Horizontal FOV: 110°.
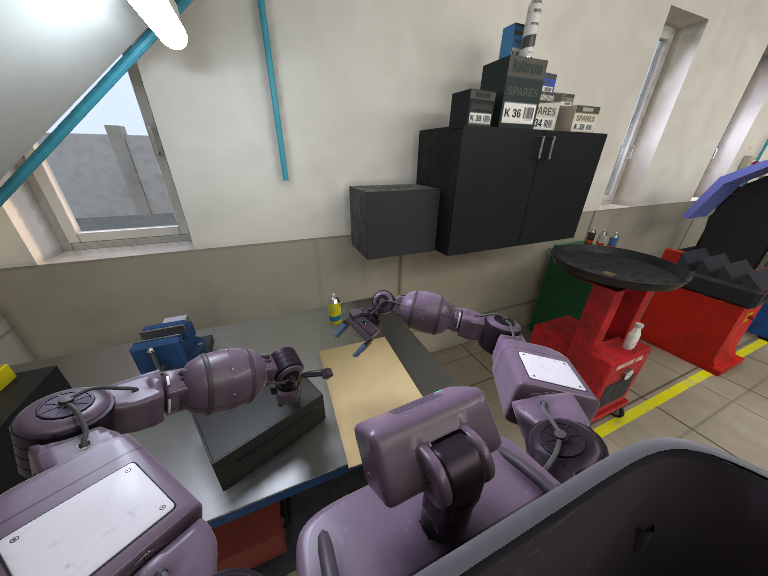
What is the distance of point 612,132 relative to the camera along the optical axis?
224.9 cm

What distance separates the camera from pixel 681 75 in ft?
7.660

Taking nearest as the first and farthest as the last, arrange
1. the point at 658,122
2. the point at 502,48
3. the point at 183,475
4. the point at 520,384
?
1. the point at 520,384
2. the point at 183,475
3. the point at 502,48
4. the point at 658,122

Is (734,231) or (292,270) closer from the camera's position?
(292,270)

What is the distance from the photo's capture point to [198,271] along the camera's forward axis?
1.463m

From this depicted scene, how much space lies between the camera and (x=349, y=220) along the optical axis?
168.0 cm

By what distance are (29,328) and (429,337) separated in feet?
7.793

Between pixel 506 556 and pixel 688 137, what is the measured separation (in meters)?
4.214

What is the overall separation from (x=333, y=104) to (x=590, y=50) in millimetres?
1863

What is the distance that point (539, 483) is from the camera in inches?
12.51

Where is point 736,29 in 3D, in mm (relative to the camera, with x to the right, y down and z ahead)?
(3025, -2218, 2321)

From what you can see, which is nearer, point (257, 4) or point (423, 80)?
point (257, 4)

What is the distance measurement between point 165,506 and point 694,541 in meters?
0.503

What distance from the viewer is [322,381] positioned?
3.286 feet

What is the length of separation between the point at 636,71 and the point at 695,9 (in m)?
0.623

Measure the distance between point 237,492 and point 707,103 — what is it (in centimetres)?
454.6

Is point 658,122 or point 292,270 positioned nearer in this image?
point 292,270

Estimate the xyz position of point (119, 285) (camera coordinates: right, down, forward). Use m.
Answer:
(-1.321, -0.012, 1.350)

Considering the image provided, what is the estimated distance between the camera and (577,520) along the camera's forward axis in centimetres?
18.9

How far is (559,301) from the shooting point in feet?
8.078

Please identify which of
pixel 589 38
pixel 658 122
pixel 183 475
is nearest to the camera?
pixel 183 475

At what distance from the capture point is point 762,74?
2.930 metres

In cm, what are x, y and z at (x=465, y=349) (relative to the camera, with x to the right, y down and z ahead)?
(76.3, 57.6, 253.1)
